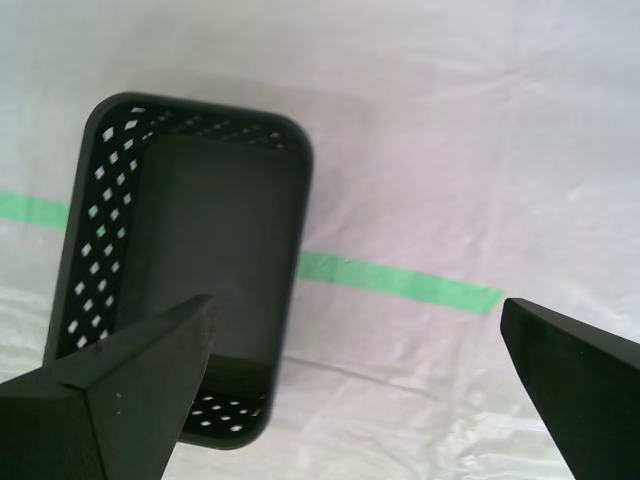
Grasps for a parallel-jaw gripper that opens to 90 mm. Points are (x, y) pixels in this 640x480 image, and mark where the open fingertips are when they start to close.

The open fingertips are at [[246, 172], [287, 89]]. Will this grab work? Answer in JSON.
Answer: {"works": true}

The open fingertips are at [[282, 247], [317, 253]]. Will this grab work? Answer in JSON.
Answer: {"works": true}

